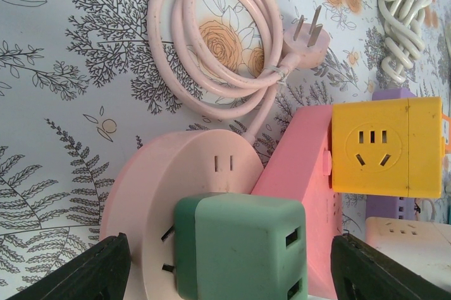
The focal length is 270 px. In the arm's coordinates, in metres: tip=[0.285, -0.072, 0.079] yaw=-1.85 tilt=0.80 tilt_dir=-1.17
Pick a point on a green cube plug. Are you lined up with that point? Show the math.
Green cube plug: at (240, 247)
Where the gripper would land if lowered vertically: (229, 249)
Error right in the picture ≈ -0.002 m
Error up in the picture ≈ 0.003 m
Picture right, in the arm's axes = (cos(yaw), sin(yaw)) = (cos(-1.85), sin(-1.85)) = (-0.276, -0.961)
Picture up, in the arm's axes = (-sin(yaw), cos(yaw)) = (0.961, -0.276)
Move = error right × picture right + error up × picture up = -0.002 × (-0.276, -0.961) + 0.003 × (0.961, -0.276) = (0.003, 0.001) m
Target = tip + move = (0.285, -0.072) + (0.003, 0.001) = (0.288, -0.071) m
Length of the move = √(0.003² + 0.001²) = 0.003 m
Lined up (within 0.02 m)? 0.003 < 0.02, so yes
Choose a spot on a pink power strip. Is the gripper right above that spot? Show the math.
Pink power strip: at (303, 164)
Where the gripper would land if lowered vertically: (229, 249)
Error right in the picture ≈ 0.073 m
Error up in the picture ≈ 0.028 m
Picture right, in the arm's axes = (cos(yaw), sin(yaw)) = (cos(-1.85), sin(-1.85)) = (-0.276, -0.961)
Picture up, in the arm's axes = (-sin(yaw), cos(yaw)) = (0.961, -0.276)
Move = error right × picture right + error up × picture up = 0.073 × (-0.276, -0.961) + 0.028 × (0.961, -0.276) = (0.007, -0.078) m
Target = tip + move = (0.285, -0.072) + (0.007, -0.078) = (0.292, -0.150) m
Length of the move = √(0.007² + (-0.078)²) = 0.078 m
Lined up (within 0.02 m)? 0.078 ≥ 0.02, so no
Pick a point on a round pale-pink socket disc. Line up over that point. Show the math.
Round pale-pink socket disc: at (164, 183)
Where the gripper would land if lowered vertically: (229, 249)
Error right in the picture ≈ -0.014 m
Error up in the picture ≈ 0.022 m
Picture right, in the arm's axes = (cos(yaw), sin(yaw)) = (cos(-1.85), sin(-1.85)) = (-0.276, -0.961)
Picture up, in the arm's axes = (-sin(yaw), cos(yaw)) = (0.961, -0.276)
Move = error right × picture right + error up × picture up = -0.014 × (-0.276, -0.961) + 0.022 × (0.961, -0.276) = (0.025, 0.007) m
Target = tip + move = (0.285, -0.072) + (0.025, 0.007) = (0.310, -0.065) m
Length of the move = √(0.025² + 0.007²) = 0.026 m
Lined up already (within 0.02 m)? 0.026 ≥ 0.02, so no
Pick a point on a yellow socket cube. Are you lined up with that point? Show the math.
Yellow socket cube: at (385, 145)
Where the gripper would land if lowered vertically: (229, 249)
Error right in the picture ≈ 0.118 m
Error up in the picture ≈ 0.038 m
Picture right, in the arm's axes = (cos(yaw), sin(yaw)) = (cos(-1.85), sin(-1.85)) = (-0.276, -0.961)
Picture up, in the arm's axes = (-sin(yaw), cos(yaw)) = (0.961, -0.276)
Move = error right × picture right + error up × picture up = 0.118 × (-0.276, -0.961) + 0.038 × (0.961, -0.276) = (0.004, -0.124) m
Target = tip + move = (0.285, -0.072) + (0.004, -0.124) = (0.289, -0.196) m
Length of the move = √(0.004² + (-0.124)²) = 0.124 m
Lined up (within 0.02 m)? 0.124 ≥ 0.02, so no
